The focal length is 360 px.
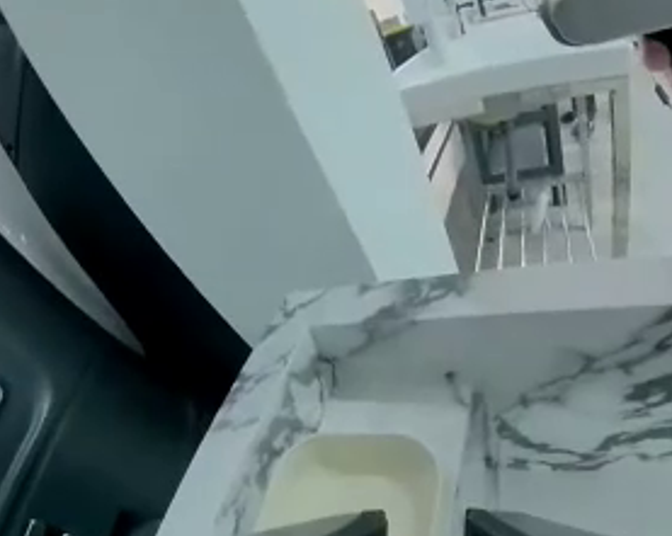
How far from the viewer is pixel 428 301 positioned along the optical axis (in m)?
0.158

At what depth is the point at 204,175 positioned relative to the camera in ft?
1.021

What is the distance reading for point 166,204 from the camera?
0.361m

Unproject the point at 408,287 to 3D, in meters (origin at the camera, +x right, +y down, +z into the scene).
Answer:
(0.034, 0.009, 0.170)

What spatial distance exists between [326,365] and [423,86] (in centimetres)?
61.4

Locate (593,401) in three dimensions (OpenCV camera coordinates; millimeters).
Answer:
(121, 62, 138)

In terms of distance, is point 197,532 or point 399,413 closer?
point 197,532

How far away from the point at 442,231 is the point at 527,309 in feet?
1.238

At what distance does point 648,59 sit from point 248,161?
10.10 inches

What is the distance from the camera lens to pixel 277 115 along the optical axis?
9.71 inches

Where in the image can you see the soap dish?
(350, 493)

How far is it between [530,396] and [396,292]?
8.4 cm

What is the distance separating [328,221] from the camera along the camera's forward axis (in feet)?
0.960

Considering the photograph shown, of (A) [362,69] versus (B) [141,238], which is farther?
(B) [141,238]

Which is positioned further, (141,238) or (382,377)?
(141,238)

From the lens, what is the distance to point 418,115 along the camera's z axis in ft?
2.212

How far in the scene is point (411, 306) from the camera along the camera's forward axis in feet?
0.527

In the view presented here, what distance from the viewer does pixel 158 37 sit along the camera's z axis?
239 millimetres
